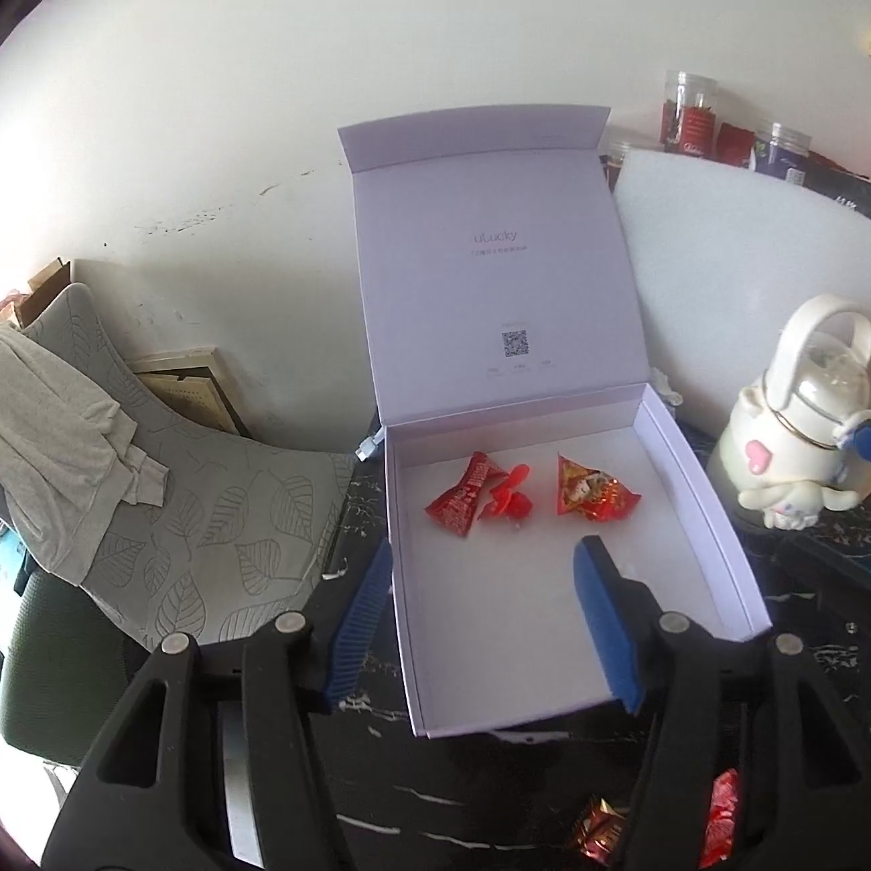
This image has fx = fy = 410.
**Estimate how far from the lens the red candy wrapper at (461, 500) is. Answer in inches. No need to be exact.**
The red candy wrapper at (461, 500) sits about 12 in away.

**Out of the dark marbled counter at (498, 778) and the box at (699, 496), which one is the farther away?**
The box, it's more distant.

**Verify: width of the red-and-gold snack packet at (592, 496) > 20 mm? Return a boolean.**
True

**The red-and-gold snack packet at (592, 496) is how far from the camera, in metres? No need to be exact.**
It's 0.30 m away.

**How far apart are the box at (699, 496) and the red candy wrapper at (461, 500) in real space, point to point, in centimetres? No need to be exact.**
18 cm

